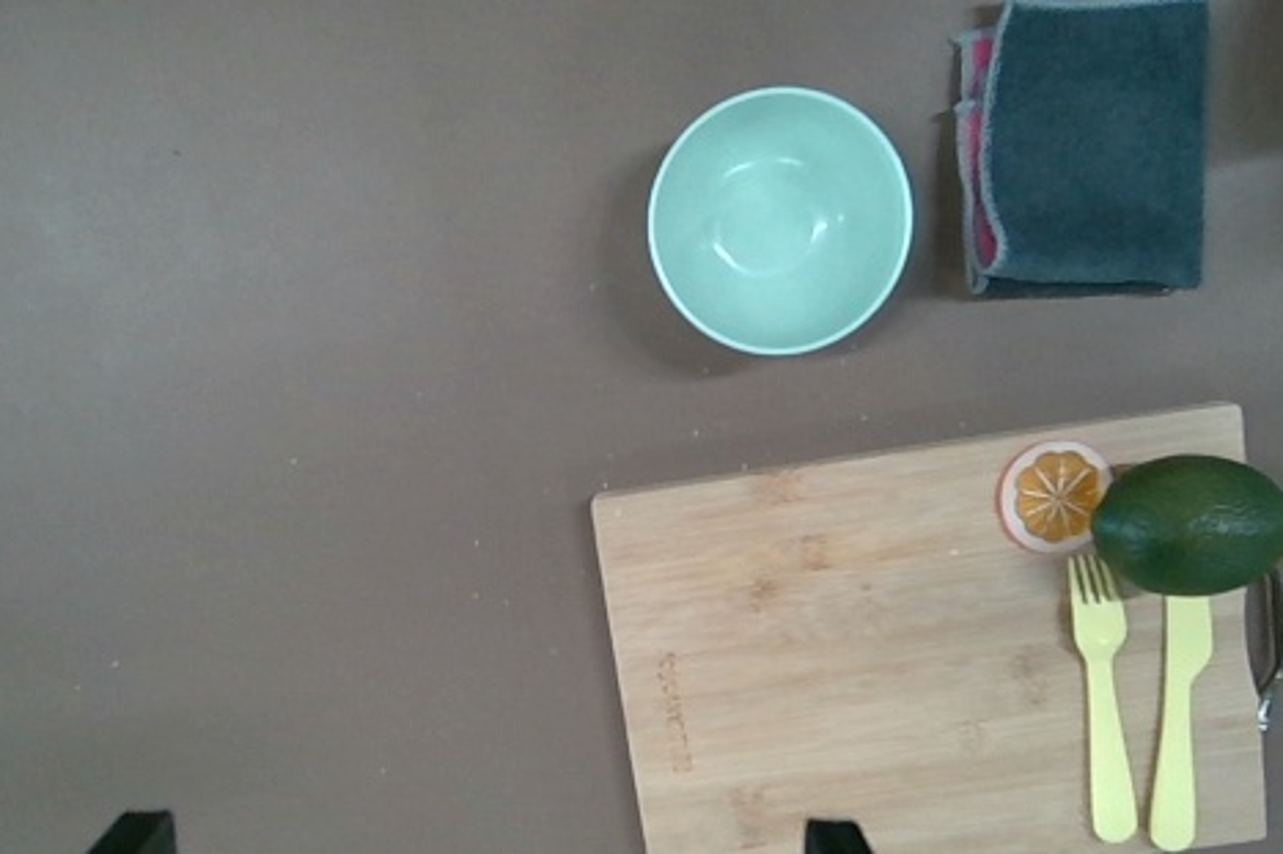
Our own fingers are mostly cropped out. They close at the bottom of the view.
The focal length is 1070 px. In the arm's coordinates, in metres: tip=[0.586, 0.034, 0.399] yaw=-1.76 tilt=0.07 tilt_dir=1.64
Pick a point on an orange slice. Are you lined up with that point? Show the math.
Orange slice: pixel (1048, 495)
Where the gripper would land: (591, 469)
Error right in the picture ≈ 0.230 m
Error up in the picture ≈ -0.012 m
Picture right, in the arm's axes = (cos(yaw), sin(yaw)) = (cos(-1.76), sin(-1.76)) = (-0.188, -0.982)
Picture up, in the arm's axes = (-sin(yaw), cos(yaw)) = (0.982, -0.188)
Move = error right × picture right + error up × picture up = 0.230 × (-0.188, -0.982) + (-0.012) × (0.982, -0.188) = (-0.055, -0.224) m
New position = tip + move = (0.586, 0.034) + (-0.055, -0.224) = (0.531, -0.190) m
Length of the move = √((-0.055)² + (-0.224)²) = 0.231 m
Lined up (within 0.02 m)? 0.231 ≥ 0.02, so no
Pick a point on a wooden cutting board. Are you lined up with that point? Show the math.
Wooden cutting board: pixel (842, 646)
Where the gripper would land: (591, 469)
Error right in the picture ≈ 0.131 m
Error up in the picture ≈ -0.092 m
Picture right, in the arm's axes = (cos(yaw), sin(yaw)) = (cos(-1.76), sin(-1.76)) = (-0.188, -0.982)
Picture up, in the arm's axes = (-sin(yaw), cos(yaw)) = (0.982, -0.188)
Move = error right × picture right + error up × picture up = 0.131 × (-0.188, -0.982) + (-0.092) × (0.982, -0.188) = (-0.115, -0.111) m
New position = tip + move = (0.586, 0.034) + (-0.115, -0.111) = (0.471, -0.077) m
Length of the move = √((-0.115)² + (-0.111)²) = 0.160 m
Lined up (within 0.02 m)? 0.160 ≥ 0.02, so no
